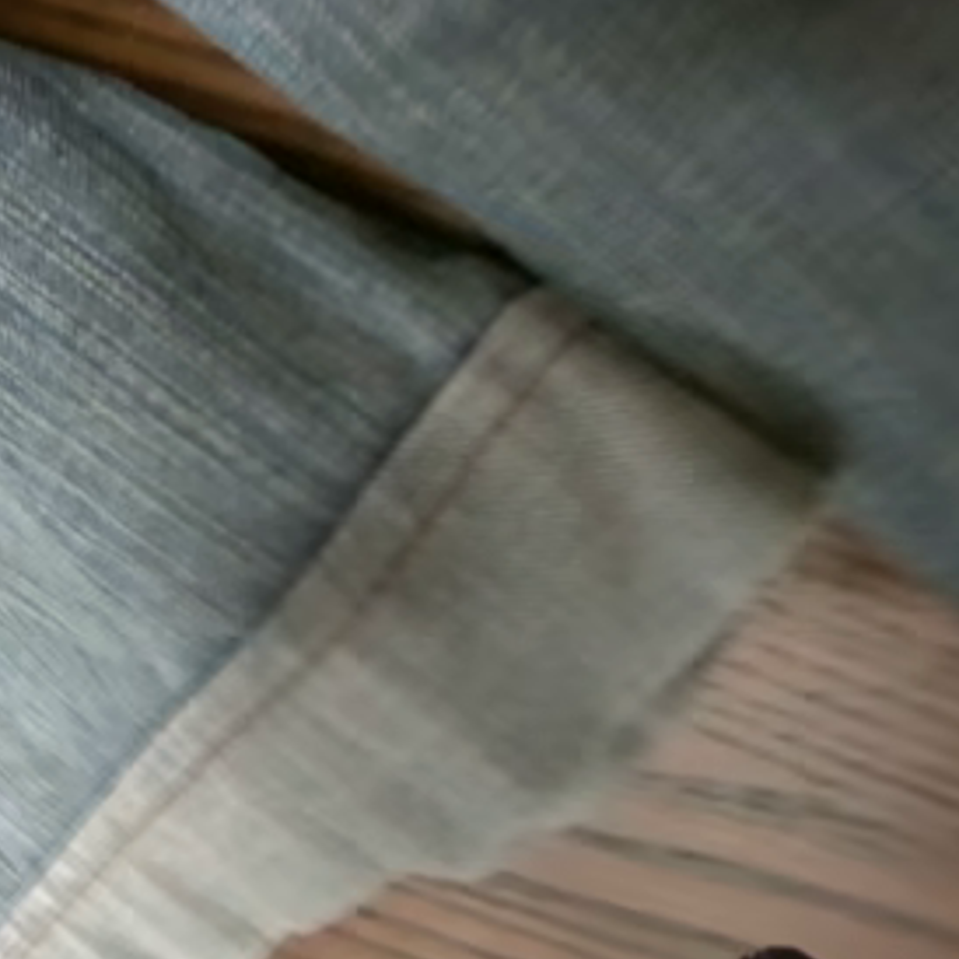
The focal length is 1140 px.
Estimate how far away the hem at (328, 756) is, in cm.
15.2
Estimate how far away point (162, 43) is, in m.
0.122
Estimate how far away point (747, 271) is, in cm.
10.7
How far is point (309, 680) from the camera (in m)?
0.148
